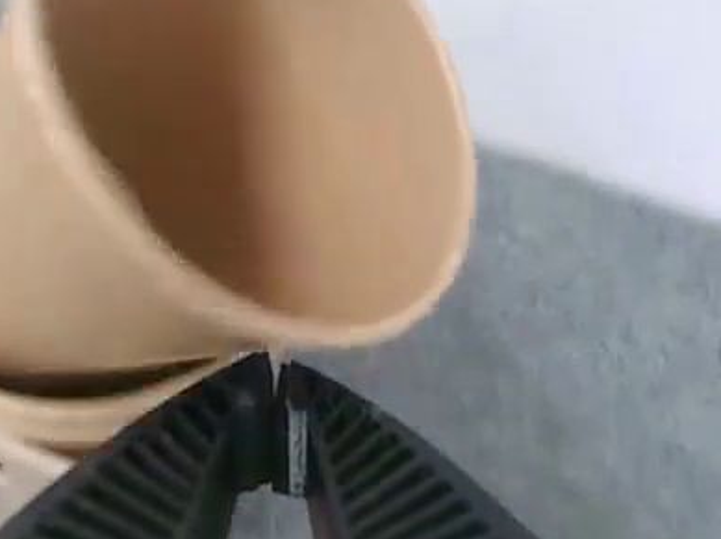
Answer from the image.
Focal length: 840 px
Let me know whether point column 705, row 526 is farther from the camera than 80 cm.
no
